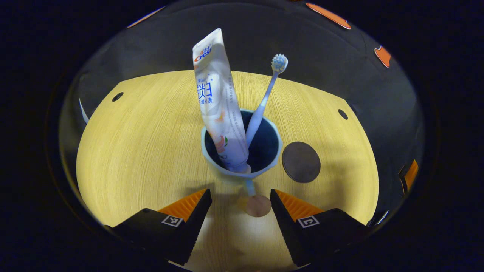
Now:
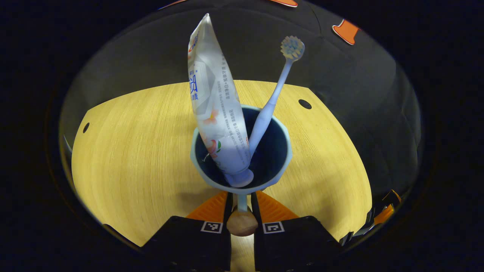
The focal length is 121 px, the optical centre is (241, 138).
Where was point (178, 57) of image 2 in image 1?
hidden
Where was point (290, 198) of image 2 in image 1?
hidden
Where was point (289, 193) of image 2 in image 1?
hidden
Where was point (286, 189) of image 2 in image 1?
hidden
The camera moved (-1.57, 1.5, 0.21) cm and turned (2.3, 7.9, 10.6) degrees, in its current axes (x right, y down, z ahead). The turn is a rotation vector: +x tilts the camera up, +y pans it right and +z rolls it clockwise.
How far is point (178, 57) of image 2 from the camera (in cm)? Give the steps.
In image 1: hidden, so can't triangulate
Depth ≈ 25.0 cm
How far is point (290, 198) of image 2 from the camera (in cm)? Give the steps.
In image 1: hidden, so can't triangulate
Depth ≈ 18.4 cm
